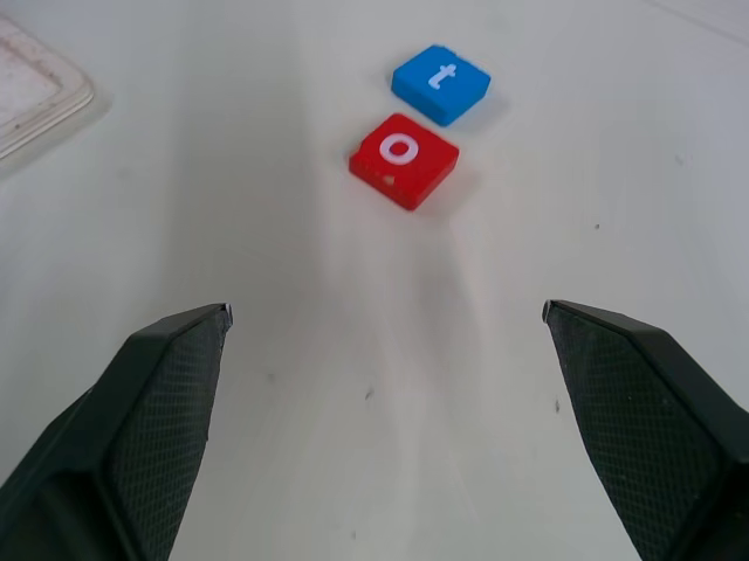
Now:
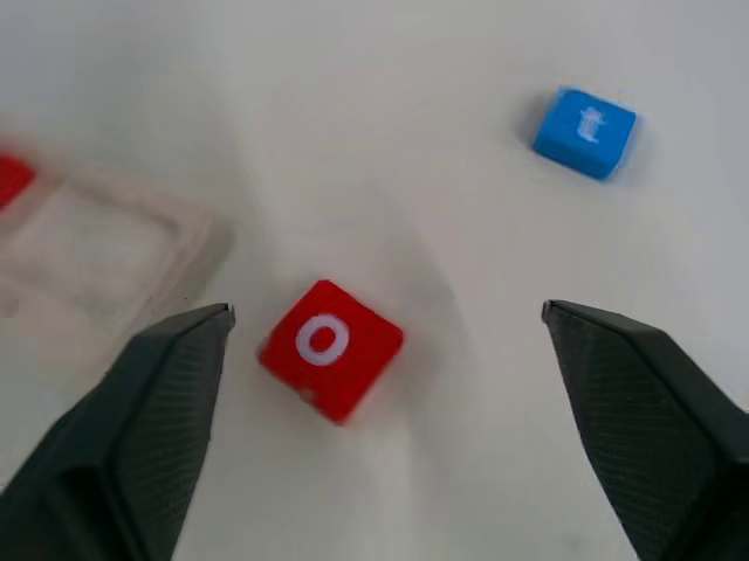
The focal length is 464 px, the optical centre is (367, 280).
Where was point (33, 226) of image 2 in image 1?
out of view
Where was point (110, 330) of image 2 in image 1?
out of view
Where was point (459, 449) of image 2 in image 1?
hidden
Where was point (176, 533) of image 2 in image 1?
on the gripper
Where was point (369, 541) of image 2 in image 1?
hidden
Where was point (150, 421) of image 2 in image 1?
on the gripper
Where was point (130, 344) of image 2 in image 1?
on the gripper
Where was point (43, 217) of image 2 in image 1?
out of view
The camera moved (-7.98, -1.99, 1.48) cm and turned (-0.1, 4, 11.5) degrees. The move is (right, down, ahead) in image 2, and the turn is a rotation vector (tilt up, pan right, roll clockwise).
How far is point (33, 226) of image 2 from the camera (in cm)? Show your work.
In image 1: out of view, so can't triangulate
Depth by eye ≈ 15.6 cm
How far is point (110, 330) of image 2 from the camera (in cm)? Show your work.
In image 1: out of view, so can't triangulate
Depth by eye ≈ 13.8 cm
